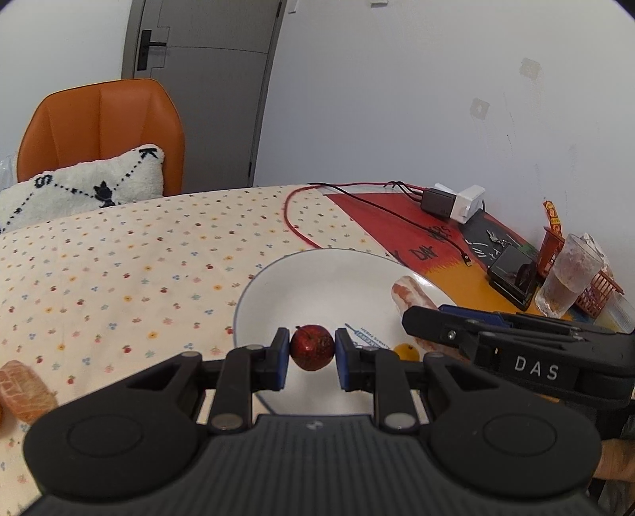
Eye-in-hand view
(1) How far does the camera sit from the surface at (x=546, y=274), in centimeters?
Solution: About 43.5 centimeters from the camera.
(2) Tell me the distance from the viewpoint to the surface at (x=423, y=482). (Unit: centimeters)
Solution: I'd estimate 4.0 centimeters.
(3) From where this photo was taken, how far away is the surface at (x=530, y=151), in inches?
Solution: Close to 21.9 inches.
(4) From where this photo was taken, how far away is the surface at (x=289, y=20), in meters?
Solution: Looks like 1.258 meters.
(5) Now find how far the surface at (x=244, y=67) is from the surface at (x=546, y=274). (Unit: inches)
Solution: They're about 69.8 inches apart.
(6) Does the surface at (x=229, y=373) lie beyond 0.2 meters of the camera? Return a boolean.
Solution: false
